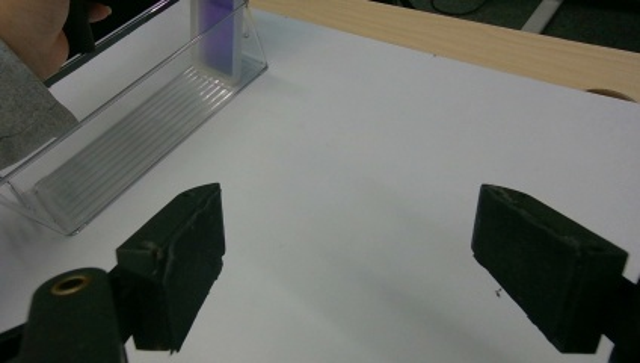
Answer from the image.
(1) The rack seen at (x=136, y=159) is how far from point (x=151, y=291) in millimetres? Spell it out.
Solution: two hundred eighty-five millimetres
(2) Please tell me the depth of the case seen at (x=216, y=29) as seen from the camera. Report lengths in millimetres. Spell it out.
Solution: three hundred six millimetres
(3) Is the distance from the camera to point (x=394, y=170) greater than the distance to the rack seen at (x=136, y=159)?
Solution: no
(4) From this vantage point, how far off is point (x=292, y=321) in millimetres? Spell it out.
Solution: two hundred two millimetres
(5) From the camera's point of view, is point (x=151, y=291) or point (x=500, y=74) farther away?
Solution: point (x=500, y=74)
